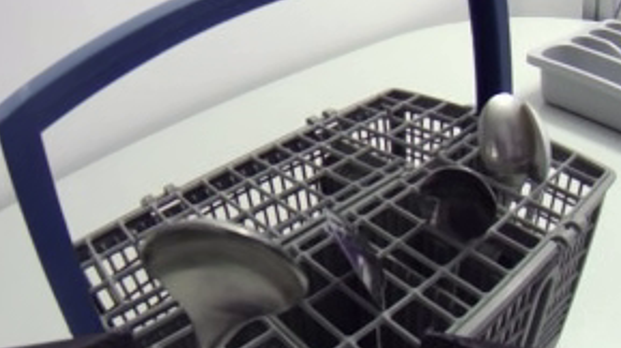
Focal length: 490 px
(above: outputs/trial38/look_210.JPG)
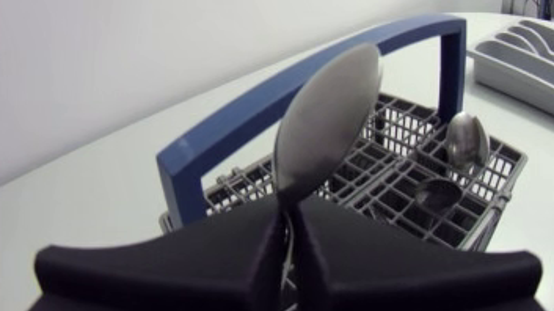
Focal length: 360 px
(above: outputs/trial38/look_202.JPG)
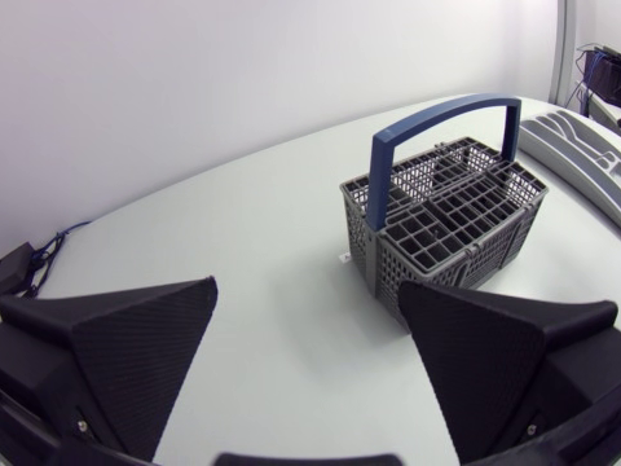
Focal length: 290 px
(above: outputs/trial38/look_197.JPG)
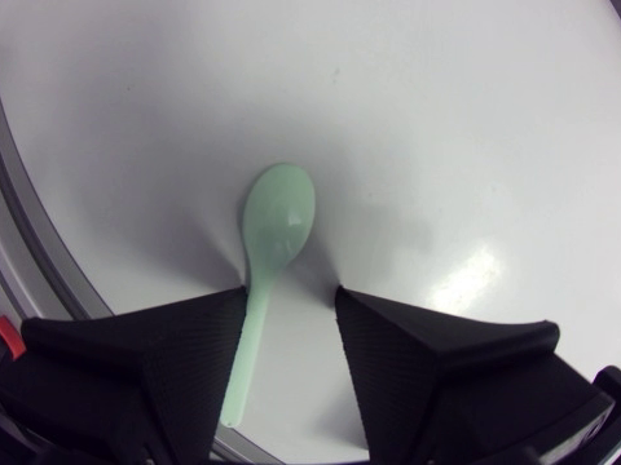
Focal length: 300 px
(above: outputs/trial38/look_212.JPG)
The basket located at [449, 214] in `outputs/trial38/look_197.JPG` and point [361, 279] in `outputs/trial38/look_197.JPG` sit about 6 inches from each other.
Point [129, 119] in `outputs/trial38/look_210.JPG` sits 23 inches from the camera.
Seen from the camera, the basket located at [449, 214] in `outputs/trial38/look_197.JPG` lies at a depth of 10 inches.
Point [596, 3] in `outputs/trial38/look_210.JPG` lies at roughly 33 inches from the camera.
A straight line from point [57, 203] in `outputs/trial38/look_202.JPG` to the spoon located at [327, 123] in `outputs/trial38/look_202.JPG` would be 18 inches long.
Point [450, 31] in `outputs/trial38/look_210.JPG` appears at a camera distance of 31 inches.
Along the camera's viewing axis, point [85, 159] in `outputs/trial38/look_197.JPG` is 20 inches out.
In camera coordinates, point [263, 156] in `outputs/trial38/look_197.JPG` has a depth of 25 inches.
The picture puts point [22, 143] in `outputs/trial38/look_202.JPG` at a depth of 18 inches.
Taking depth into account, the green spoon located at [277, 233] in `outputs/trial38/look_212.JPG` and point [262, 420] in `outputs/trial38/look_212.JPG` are 4 inches apart.
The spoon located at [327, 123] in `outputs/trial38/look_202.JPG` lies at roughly 3 inches from the camera.
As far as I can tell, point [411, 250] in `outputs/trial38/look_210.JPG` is 7 inches from the camera.
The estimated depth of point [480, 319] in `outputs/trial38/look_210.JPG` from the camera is 5 inches.
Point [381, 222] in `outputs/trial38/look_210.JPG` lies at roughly 7 inches from the camera.
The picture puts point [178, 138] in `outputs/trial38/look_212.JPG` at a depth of 4 inches.
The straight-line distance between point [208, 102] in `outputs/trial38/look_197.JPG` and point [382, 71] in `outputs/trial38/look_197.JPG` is 17 inches.
